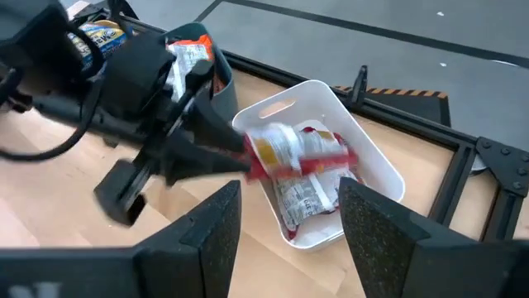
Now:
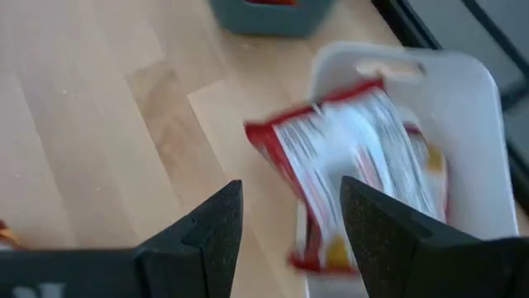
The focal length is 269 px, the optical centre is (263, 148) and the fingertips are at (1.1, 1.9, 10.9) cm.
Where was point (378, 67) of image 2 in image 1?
[268, 109]
